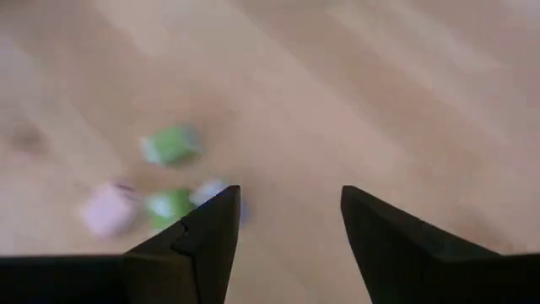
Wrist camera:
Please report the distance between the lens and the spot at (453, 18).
Maybe 22.1 centimeters.

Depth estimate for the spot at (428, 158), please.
The depth is 21.7 centimeters.

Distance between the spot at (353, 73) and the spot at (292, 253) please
16.2 centimeters

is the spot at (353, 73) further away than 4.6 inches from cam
Yep

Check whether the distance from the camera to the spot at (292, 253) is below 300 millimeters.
Yep

